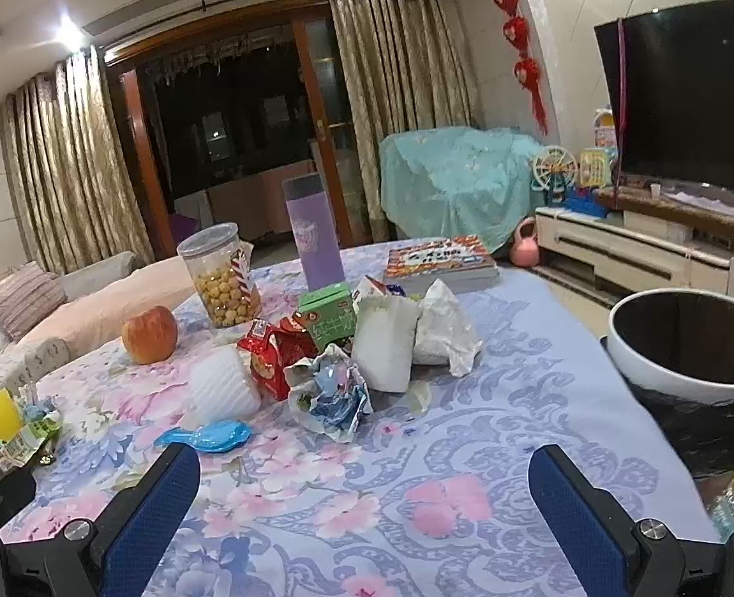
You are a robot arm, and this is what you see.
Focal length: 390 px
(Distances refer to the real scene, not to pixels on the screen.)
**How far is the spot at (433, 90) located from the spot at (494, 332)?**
It comes to 2.77 m.

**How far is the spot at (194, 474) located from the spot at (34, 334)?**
It comes to 2.20 m.

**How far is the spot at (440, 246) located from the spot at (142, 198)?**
It comes to 2.77 m.

